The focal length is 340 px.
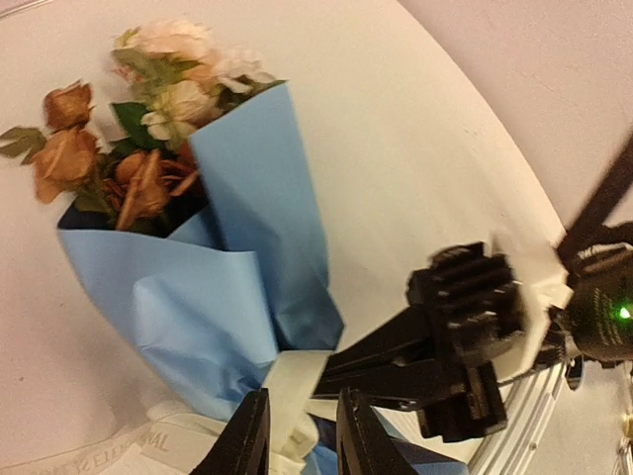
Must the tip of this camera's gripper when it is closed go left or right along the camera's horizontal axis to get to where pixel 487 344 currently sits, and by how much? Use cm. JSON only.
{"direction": "right", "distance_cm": 8.3}

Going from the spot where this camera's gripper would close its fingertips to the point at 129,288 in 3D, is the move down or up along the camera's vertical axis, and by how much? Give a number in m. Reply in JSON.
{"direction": "up", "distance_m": 0.021}

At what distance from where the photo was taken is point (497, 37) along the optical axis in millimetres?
499

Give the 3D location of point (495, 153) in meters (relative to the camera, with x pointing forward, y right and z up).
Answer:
(0.494, 0.312, 0.130)

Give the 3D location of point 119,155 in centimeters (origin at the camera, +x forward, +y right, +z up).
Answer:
(20.0, -12.8, 5.1)

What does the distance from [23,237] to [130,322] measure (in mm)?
124

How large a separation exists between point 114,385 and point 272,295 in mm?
130

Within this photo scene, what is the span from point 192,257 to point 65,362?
0.135 metres

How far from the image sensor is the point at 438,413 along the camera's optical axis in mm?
161

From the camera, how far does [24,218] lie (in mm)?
192

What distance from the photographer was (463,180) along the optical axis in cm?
42.2

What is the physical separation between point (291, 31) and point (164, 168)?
0.973 feet

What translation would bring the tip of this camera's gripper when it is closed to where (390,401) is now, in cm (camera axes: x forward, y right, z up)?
(5.4, 4.0, -3.2)

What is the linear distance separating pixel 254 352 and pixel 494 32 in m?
0.672

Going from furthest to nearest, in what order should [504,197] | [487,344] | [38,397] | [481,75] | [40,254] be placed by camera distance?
[481,75] → [504,197] → [40,254] → [38,397] → [487,344]

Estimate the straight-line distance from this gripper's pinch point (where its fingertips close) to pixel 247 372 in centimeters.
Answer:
8.8

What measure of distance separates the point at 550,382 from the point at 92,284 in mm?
541

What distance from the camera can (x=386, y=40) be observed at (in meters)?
0.475

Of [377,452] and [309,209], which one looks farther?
[309,209]

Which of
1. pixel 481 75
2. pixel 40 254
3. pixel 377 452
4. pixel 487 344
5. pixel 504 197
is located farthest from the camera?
pixel 481 75

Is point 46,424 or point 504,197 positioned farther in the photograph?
point 504,197

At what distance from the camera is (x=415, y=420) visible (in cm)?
26.9

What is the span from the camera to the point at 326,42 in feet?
1.327

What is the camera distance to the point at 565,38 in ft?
1.329

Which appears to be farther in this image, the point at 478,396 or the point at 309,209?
the point at 309,209

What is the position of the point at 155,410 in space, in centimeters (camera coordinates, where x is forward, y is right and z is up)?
(19.2, -10.4, -12.2)

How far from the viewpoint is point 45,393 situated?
16.2cm
